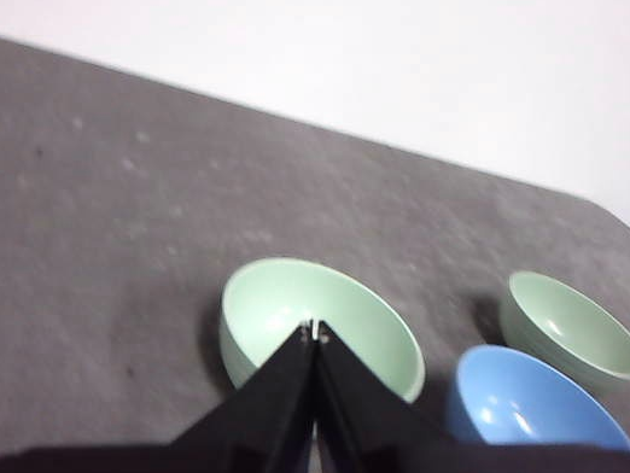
Is the blue bowl at 536,409 or is the surface at 116,152 the farther one from the camera? Use a full sentence. Answer: Of the blue bowl at 536,409 and the surface at 116,152, the more remote from the camera is the surface at 116,152.
Which is further into the scene, the surface at 173,165 or the surface at 590,412? Use a full sentence. Answer: Depth comparison of the surface at 173,165 and the surface at 590,412: the farther is the surface at 173,165.
Range to the surface at 439,68 in m? Use a full sentence. Answer: The distance between the lens and the surface at 439,68 is 0.843 meters.
Quick one: depth of the surface at 52,391 in m? Use a full sentence. Answer: The surface at 52,391 lies at roughly 0.297 meters from the camera.
How much distance separates the camera from the surface at 118,82 in m? Use a full sentence. Answer: The surface at 118,82 appears at a camera distance of 0.674 meters.
Where along the depth axis is the surface at 158,403, counting from the camera in m? Use a full sentence. Answer: The estimated depth of the surface at 158,403 from the camera is 0.318 meters.
